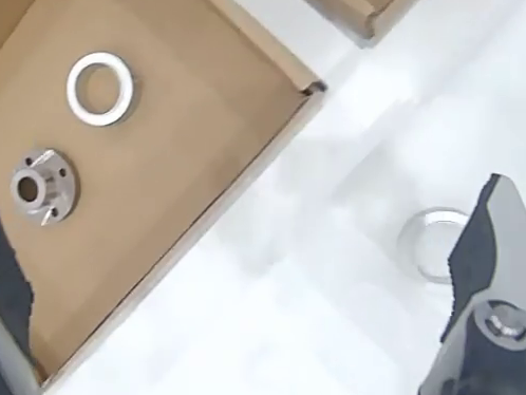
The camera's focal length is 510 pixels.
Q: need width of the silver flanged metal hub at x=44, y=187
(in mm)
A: About 47mm
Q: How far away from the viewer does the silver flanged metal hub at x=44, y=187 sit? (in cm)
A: About 35.3cm
